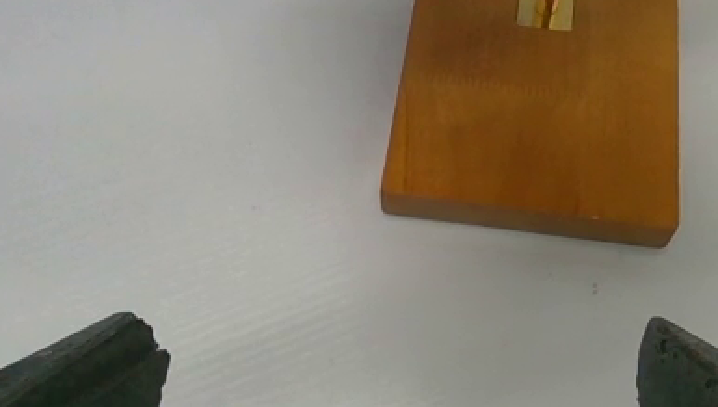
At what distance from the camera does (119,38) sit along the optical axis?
15.62 inches

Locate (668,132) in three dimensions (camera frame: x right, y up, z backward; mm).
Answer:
(131, 30, -333)

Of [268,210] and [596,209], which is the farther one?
[268,210]

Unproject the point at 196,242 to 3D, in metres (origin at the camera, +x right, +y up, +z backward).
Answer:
(-0.067, -0.017, -0.344)

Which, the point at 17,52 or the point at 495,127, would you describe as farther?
the point at 17,52

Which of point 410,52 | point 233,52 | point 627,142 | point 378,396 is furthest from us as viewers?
point 233,52

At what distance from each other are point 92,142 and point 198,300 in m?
0.093

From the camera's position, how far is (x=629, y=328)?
0.315m

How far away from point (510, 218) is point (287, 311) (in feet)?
0.323

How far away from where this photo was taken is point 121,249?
344 millimetres

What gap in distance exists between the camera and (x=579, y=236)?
0.330 metres

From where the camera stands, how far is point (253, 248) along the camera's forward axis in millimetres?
341

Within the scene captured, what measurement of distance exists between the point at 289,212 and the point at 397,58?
0.093m

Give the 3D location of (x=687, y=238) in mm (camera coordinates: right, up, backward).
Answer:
(139, -15, -331)

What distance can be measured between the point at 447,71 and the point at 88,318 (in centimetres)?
18.1

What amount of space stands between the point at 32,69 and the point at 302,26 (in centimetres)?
12.7

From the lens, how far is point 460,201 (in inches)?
12.81

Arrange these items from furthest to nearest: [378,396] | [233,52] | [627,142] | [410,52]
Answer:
[233,52] → [410,52] → [627,142] → [378,396]

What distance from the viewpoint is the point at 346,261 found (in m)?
0.336

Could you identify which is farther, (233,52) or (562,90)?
(233,52)

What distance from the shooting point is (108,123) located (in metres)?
0.374

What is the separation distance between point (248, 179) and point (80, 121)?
0.275 ft

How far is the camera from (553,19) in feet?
1.193
